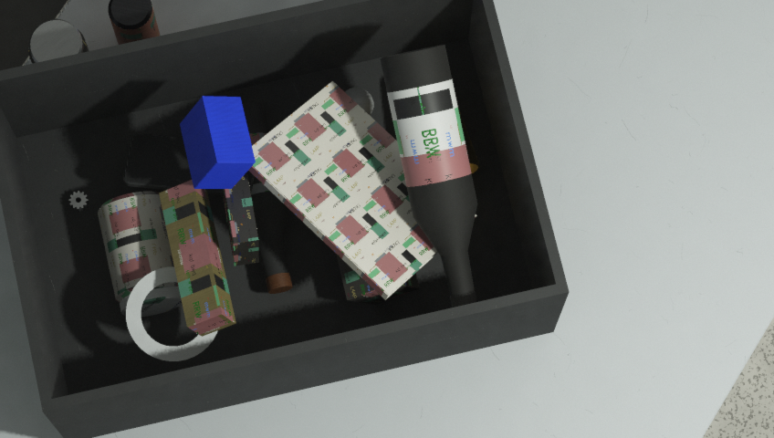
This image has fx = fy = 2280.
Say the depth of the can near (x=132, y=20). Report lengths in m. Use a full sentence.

Along the camera's viewing axis, the can near (x=132, y=20) is 2.7 m out.

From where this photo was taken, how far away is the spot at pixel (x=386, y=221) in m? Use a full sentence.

In this image, the depth of the spot at pixel (x=386, y=221) is roughly 2.6 m.

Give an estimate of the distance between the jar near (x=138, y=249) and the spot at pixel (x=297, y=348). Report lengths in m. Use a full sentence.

The jar near (x=138, y=249) and the spot at pixel (x=297, y=348) sit about 0.3 m from each other.

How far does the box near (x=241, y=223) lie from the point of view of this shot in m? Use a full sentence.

The box near (x=241, y=223) appears at a camera distance of 2.6 m.

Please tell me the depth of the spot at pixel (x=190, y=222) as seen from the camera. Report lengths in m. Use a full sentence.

As far as I can tell, the spot at pixel (x=190, y=222) is 2.7 m from the camera.

